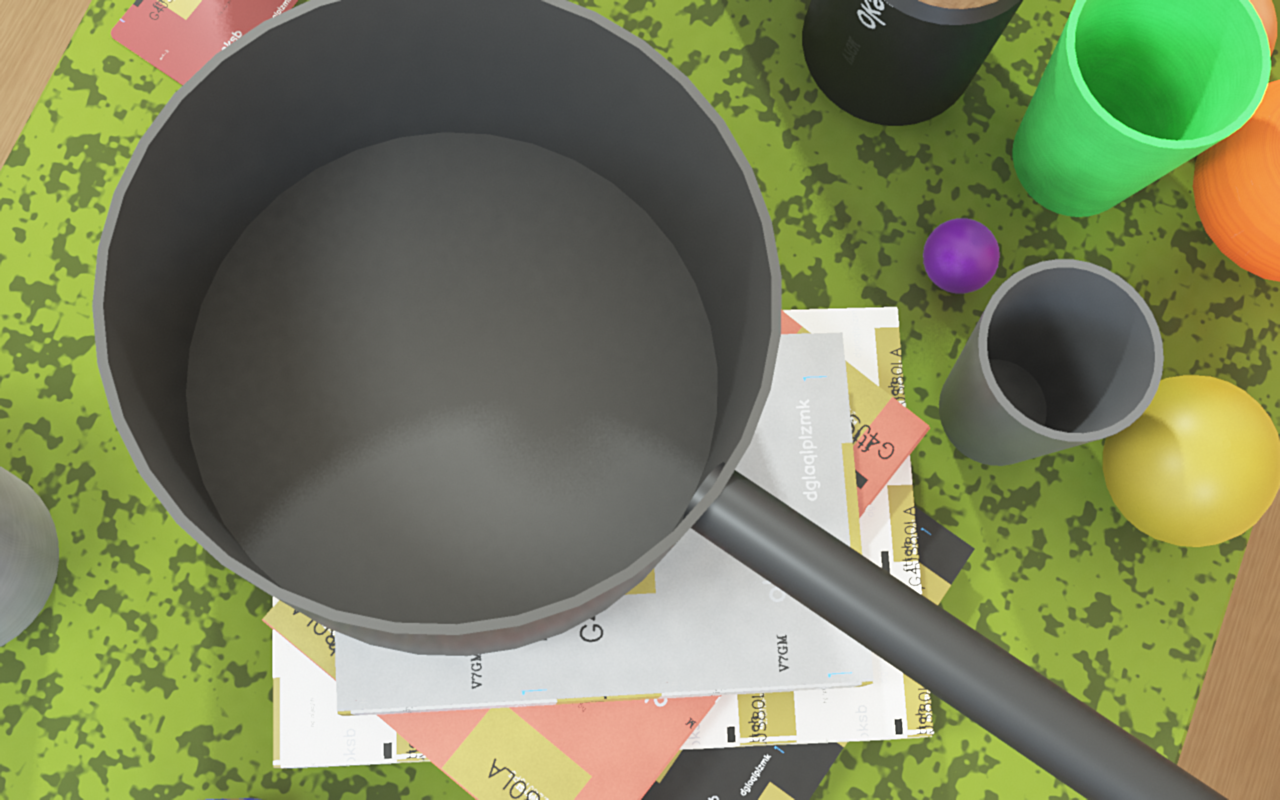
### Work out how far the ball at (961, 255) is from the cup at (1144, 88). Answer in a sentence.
The distance from the ball at (961, 255) to the cup at (1144, 88) is 107 millimeters.

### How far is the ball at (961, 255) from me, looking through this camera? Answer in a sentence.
The ball at (961, 255) lies at roughly 677 millimeters from the camera.

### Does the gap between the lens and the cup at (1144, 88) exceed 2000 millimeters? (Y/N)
N.

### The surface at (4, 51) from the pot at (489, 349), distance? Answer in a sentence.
The distance separating the surface at (4, 51) and the pot at (489, 349) is roughly 947 millimeters.

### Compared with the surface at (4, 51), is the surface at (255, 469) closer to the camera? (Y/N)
Y.

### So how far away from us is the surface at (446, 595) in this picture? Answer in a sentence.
The camera sees the surface at (446, 595) at a depth of 586 millimeters.

